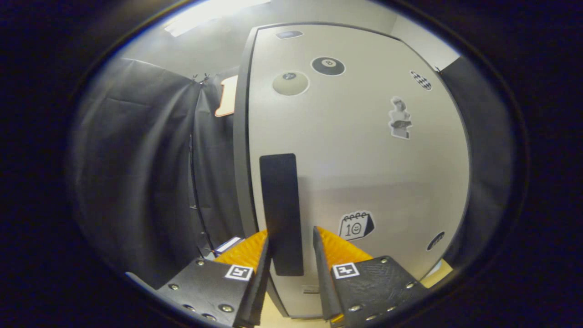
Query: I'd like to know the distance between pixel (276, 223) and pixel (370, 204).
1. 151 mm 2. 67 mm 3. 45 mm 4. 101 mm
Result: 4
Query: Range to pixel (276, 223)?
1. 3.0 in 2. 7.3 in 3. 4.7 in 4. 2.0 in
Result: 3
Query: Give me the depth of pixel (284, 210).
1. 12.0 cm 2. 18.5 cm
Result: 1
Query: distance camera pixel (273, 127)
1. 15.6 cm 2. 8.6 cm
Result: 1
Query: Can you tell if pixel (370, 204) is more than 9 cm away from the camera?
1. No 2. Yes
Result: 2
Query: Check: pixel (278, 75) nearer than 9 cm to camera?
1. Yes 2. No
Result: 2
